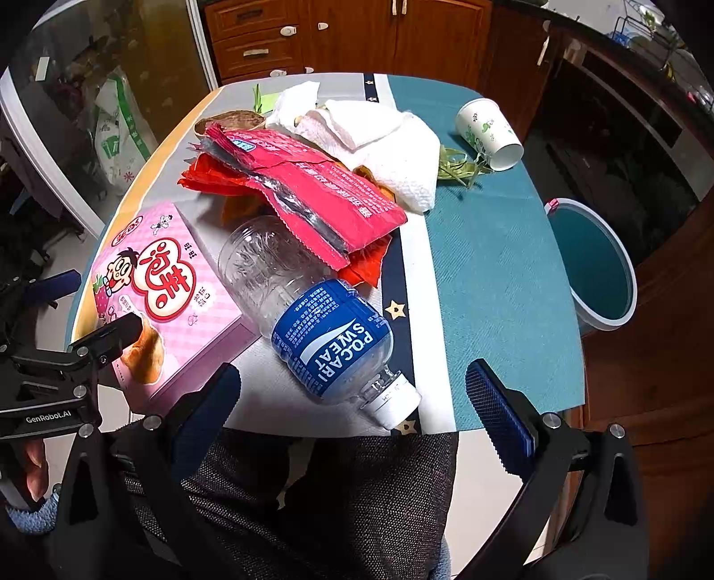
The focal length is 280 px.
more remote of point column 537, row 248 and point column 398, row 416 = point column 537, row 248
depth order point column 214, row 184 vs point column 187, row 446 - farther = point column 214, row 184
point column 498, row 374 camera range = 0.19 meters
point column 370, row 68 distance from lens = 0.95 meters
lens-to-point column 360, row 510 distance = 0.15 meters
